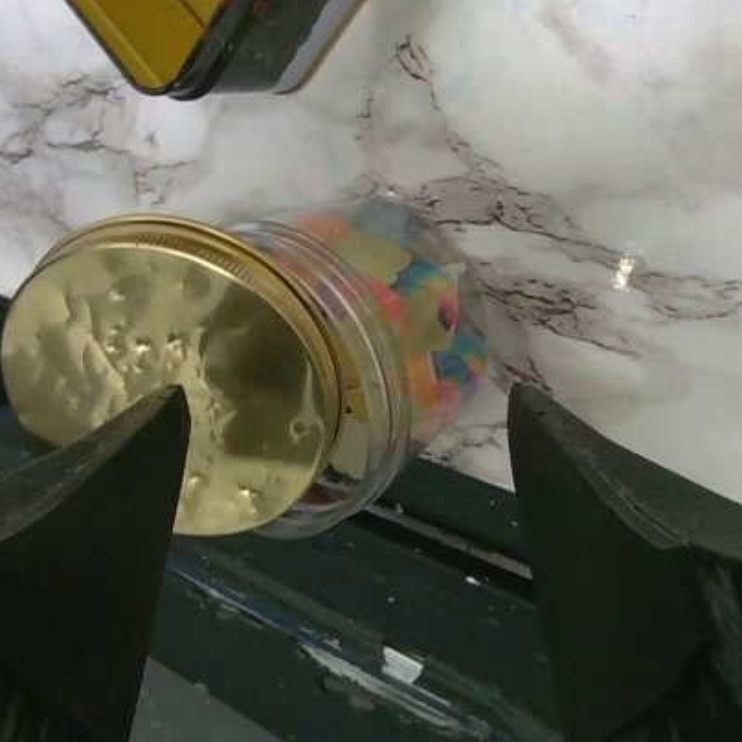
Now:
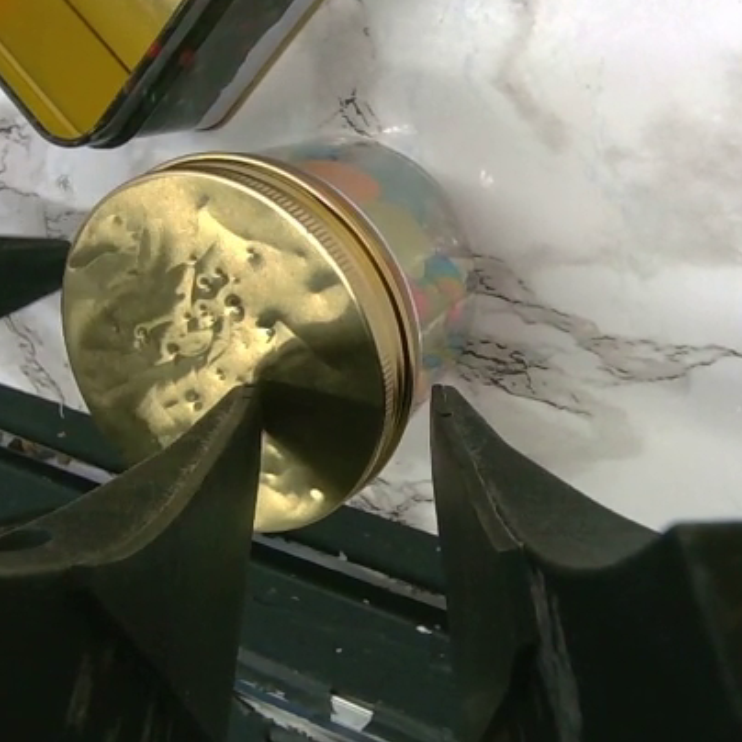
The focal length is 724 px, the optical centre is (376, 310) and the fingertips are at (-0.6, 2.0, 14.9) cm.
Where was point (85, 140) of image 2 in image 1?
[168, 88]
